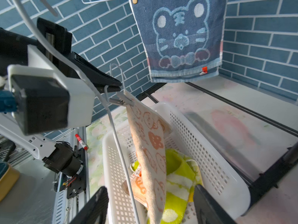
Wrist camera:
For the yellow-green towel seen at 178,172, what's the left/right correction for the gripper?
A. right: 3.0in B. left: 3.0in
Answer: A
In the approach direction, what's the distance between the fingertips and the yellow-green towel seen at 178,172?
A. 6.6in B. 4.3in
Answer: A
